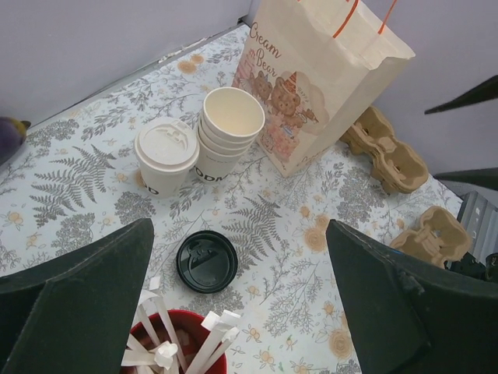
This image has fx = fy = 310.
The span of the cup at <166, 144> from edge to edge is 8.3 cm.
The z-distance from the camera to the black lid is 46.0 cm.
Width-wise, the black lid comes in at 9.1 cm.
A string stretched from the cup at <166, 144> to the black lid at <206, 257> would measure 17.6 cm.
